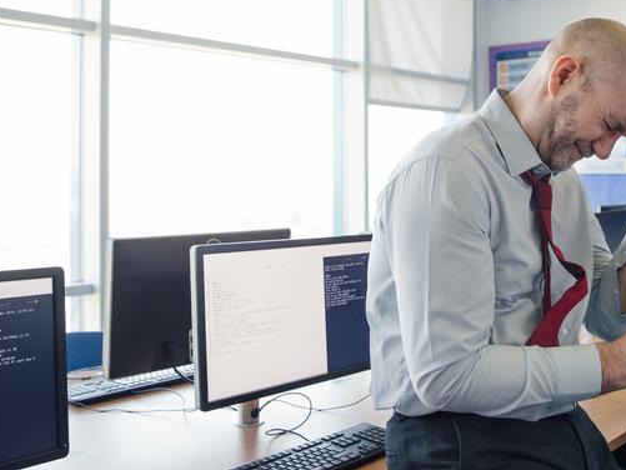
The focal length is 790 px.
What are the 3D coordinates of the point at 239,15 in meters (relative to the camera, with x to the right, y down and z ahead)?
(-0.42, -1.25, 4.48)

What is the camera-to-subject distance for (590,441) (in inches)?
58.4

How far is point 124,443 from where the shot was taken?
1.76 metres

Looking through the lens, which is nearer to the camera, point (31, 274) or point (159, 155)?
point (31, 274)

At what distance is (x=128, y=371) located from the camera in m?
1.98

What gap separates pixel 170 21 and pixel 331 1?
1414mm

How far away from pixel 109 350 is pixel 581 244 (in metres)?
1.13

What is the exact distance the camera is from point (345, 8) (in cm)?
515

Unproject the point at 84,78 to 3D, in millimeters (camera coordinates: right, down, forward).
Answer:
(-1106, -760, 3842)

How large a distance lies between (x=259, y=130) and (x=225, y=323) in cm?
313

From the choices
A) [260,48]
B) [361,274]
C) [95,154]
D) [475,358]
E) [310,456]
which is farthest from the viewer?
[260,48]

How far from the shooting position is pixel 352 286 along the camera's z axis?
6.24 feet

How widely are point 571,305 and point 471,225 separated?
0.28m

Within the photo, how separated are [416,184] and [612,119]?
1.26 feet

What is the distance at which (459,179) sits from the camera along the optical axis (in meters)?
1.30

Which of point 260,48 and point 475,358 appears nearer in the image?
point 475,358

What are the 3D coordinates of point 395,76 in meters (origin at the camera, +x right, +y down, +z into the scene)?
(0.56, -1.07, 5.33)

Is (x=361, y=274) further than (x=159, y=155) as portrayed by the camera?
No

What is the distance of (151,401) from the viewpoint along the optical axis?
2.09 metres

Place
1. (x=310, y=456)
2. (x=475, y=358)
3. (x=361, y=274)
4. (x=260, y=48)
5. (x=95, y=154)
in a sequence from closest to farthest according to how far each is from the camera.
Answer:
(x=475, y=358) < (x=310, y=456) < (x=361, y=274) < (x=95, y=154) < (x=260, y=48)

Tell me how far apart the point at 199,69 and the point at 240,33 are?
13.4 inches

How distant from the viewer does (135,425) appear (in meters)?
1.89

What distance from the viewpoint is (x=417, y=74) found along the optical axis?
5.48 metres
